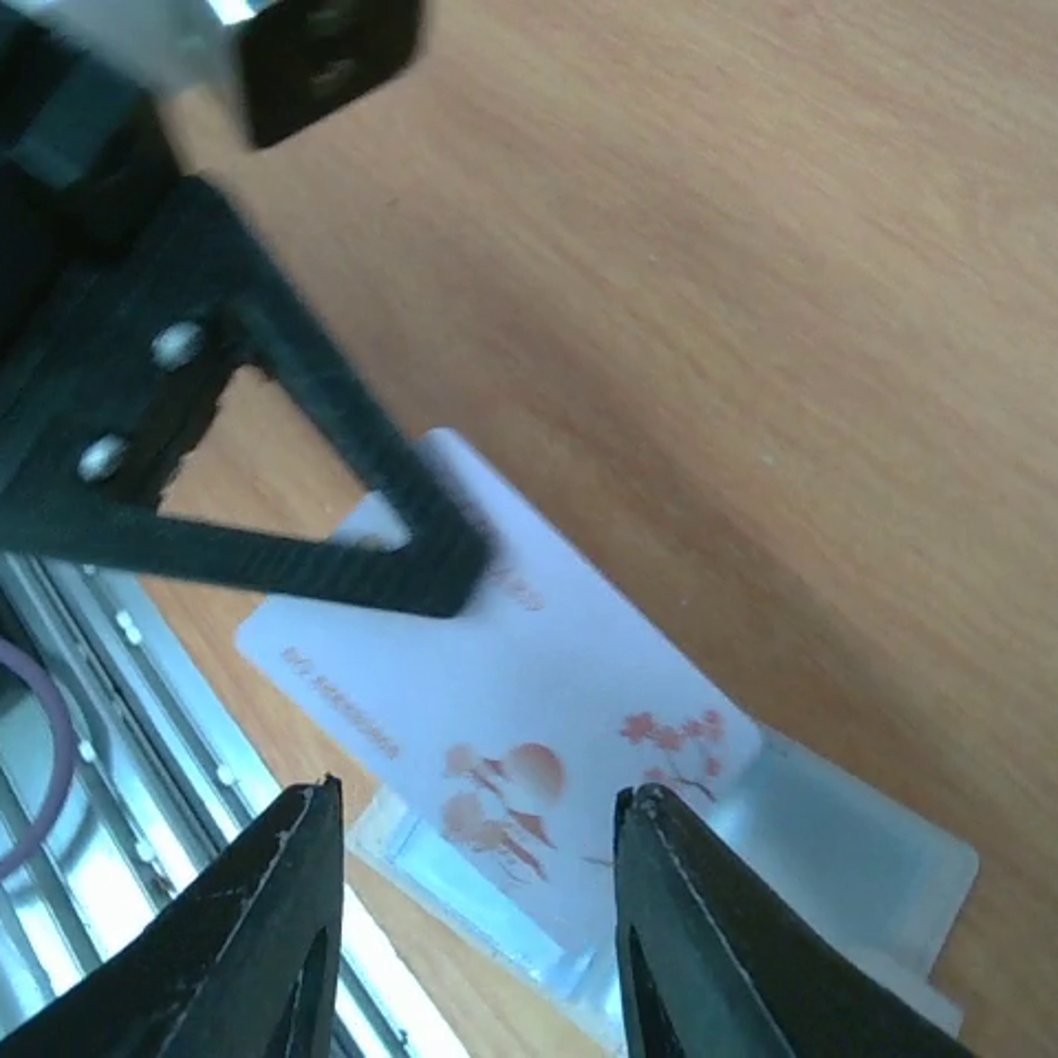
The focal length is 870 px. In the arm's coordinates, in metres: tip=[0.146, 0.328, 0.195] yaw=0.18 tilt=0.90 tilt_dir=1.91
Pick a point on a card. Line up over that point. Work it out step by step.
Card: at (505, 715)
Going straight down, the gripper lands at: (550, 865)
Gap right in the picture ≈ -0.006 m
Gap up in the picture ≈ 0.024 m
Picture right, in the arm's axes = (cos(yaw), sin(yaw)) = (cos(0.18), sin(0.18)) = (0.984, 0.179)
Picture up, in the arm's axes = (-sin(yaw), cos(yaw)) = (-0.179, 0.984)
Move = gap right × picture right + gap up × picture up = -0.006 × (0.984, 0.179) + 0.024 × (-0.179, 0.984) = (-0.010, 0.023) m
Target = tip + move = (0.146, 0.328) + (-0.010, 0.023) = (0.136, 0.351) m
Length of the move = √((-0.010)² + 0.023²) = 0.025 m
Lined up before the move (within 0.02 m)? 0.025 ≥ 0.02, so no
